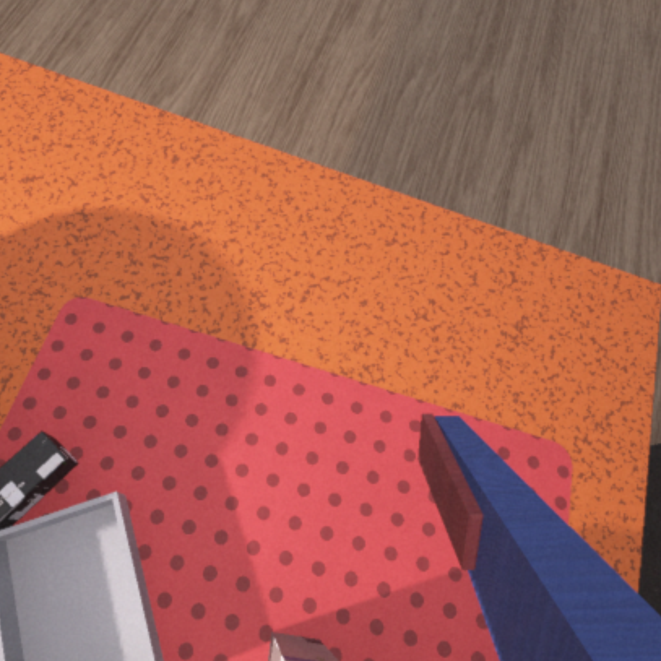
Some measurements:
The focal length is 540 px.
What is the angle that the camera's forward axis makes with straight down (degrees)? 23
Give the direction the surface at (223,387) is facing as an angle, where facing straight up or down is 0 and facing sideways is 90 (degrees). 0
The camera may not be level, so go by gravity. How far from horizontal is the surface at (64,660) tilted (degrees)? 0
